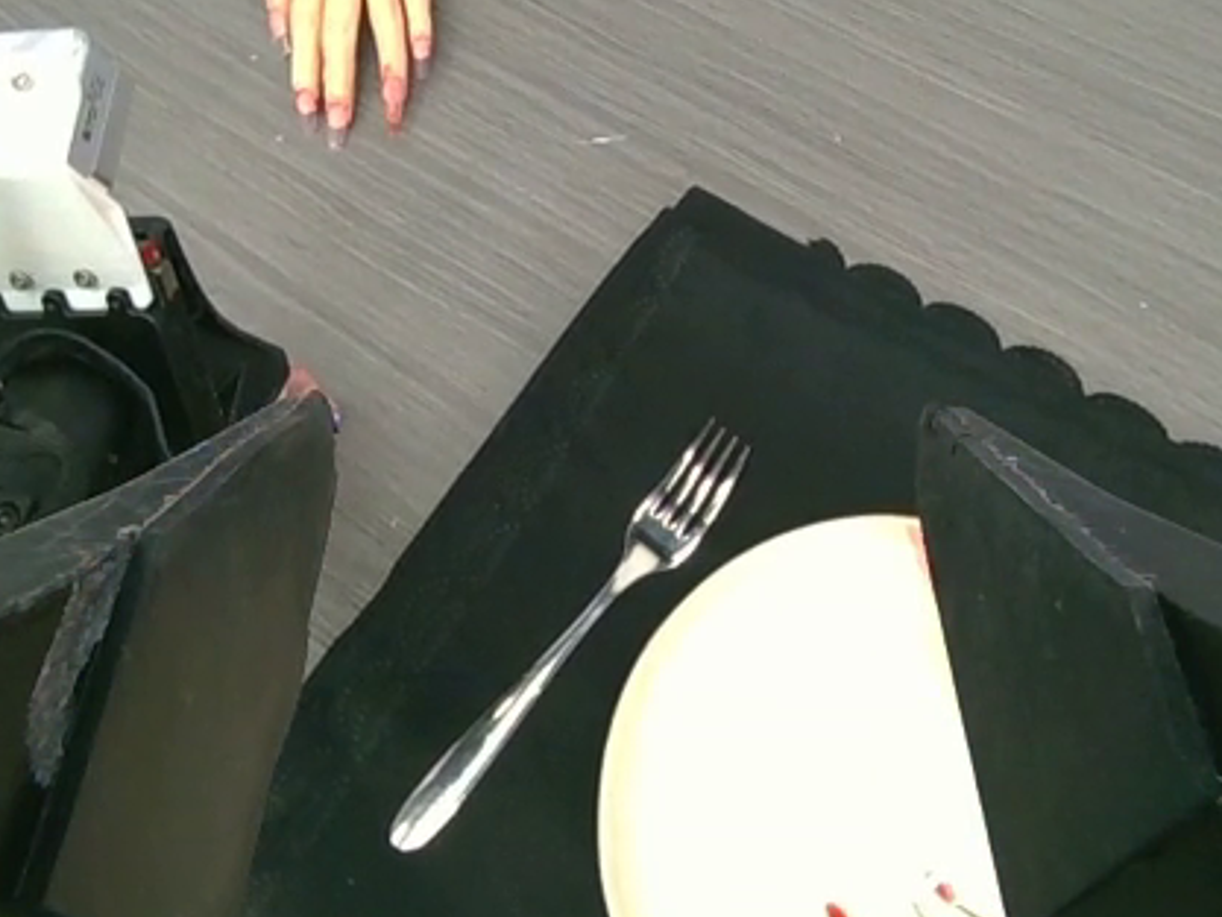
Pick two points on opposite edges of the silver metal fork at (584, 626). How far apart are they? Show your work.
True span ≈ 19.8 cm
Opposite edges: (400, 847), (740, 440)
Apparent span = √((740 − 400)² + (847 − 440)²) = 530 px
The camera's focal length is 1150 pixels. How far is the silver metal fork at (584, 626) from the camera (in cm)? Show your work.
Depth = focal length × true span / apparent span = 1150 × 19.8 / 530 = 43.0 cm
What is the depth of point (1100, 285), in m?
0.499
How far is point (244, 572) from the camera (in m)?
0.119
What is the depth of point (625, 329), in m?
0.495
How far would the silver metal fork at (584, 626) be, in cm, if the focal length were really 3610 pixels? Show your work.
Depth = focal length × true span / apparent span = 3610 × 19.8 / 530 = 134.9 cm
